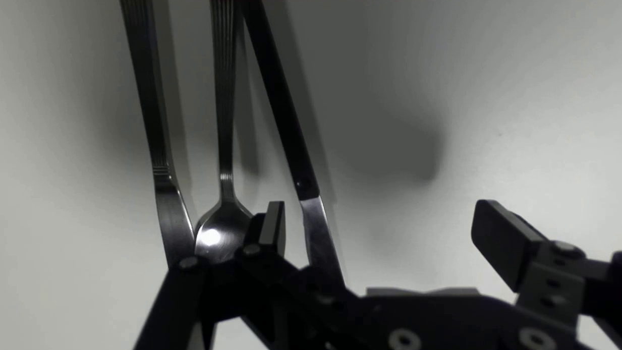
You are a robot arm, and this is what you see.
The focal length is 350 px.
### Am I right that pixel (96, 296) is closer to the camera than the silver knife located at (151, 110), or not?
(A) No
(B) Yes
A

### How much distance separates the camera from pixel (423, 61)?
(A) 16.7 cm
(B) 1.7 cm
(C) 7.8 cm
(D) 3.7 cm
A

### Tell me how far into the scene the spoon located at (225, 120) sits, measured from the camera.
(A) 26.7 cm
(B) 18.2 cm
B

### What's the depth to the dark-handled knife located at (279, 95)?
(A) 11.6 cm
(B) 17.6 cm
B

